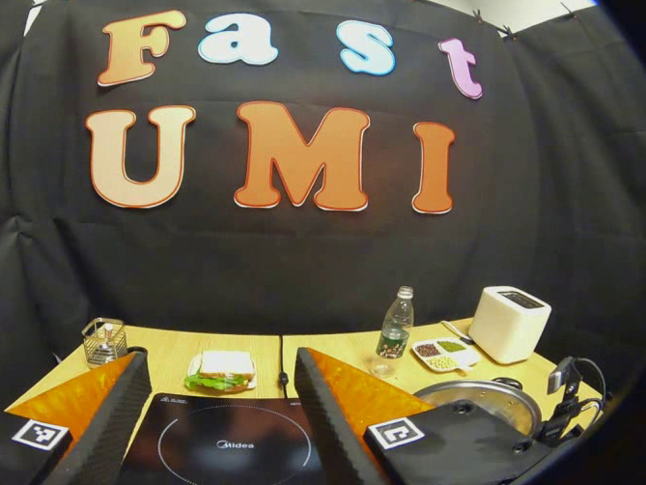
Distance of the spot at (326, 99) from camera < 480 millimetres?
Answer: No.
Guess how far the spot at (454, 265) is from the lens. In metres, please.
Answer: Approx. 1.010 metres.
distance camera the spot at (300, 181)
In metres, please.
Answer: Approx. 0.799 metres.
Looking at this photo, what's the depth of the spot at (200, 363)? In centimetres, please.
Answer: Approx. 55.6 centimetres.
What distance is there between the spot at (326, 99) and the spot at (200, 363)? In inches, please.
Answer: Approx. 32.0 inches.
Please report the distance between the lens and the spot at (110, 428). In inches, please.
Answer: Approx. 2.7 inches.
